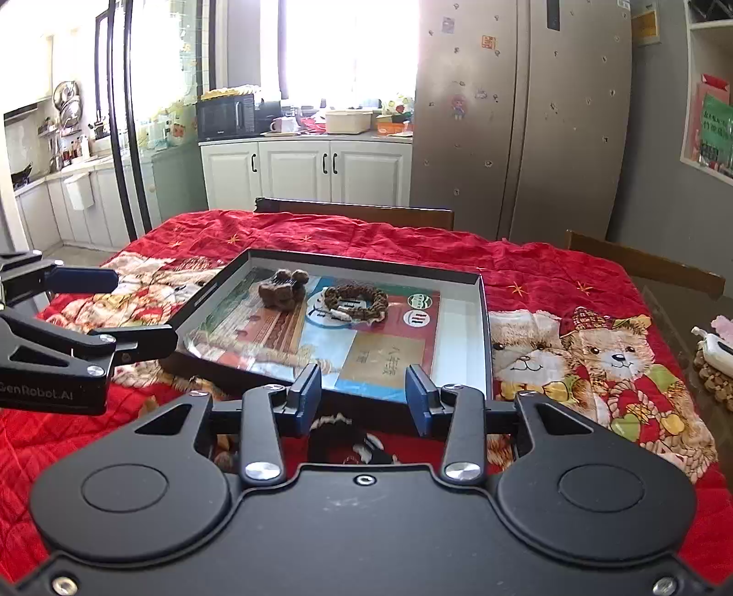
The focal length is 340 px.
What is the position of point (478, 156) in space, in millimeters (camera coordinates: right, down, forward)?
(452, -527, 1236)

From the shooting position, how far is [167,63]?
1557 millimetres

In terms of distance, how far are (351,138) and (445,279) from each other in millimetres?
1488

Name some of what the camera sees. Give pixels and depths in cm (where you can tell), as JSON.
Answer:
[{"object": "brown knitted bear hair clip", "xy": [282, 294], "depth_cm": 38.1}, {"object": "shallow black box", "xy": [366, 265], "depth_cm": 43.6}, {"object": "brown knitted ring", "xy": [358, 300]}, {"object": "picture book", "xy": [390, 358], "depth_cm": 33.1}, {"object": "red bear-print blanket", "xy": [550, 275], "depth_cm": 47.9}]

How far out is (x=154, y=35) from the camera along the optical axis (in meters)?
1.370

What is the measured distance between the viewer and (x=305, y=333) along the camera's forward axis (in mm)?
364

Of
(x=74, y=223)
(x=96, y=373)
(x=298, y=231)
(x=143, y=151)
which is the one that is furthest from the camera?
(x=74, y=223)

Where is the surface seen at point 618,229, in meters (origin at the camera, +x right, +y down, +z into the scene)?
(1.126, -0.260, 1.192)

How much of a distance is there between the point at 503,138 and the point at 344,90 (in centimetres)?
124.8

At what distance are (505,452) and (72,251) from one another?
3732 mm

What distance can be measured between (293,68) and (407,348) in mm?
2298

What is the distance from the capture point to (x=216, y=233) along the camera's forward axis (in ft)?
1.955

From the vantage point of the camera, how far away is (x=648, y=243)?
3.168 feet

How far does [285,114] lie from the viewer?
1943 mm

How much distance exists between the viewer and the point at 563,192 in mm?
1202

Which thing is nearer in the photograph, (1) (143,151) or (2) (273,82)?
(1) (143,151)

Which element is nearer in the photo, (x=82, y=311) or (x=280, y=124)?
(x=82, y=311)

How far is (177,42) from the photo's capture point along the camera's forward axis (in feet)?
5.107
